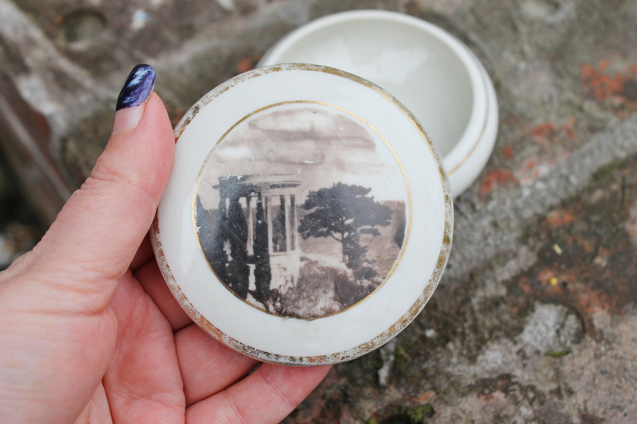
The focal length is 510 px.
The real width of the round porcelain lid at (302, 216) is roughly 8.4 centimeters.
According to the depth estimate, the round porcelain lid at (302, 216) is 14.2 centimeters from the camera.
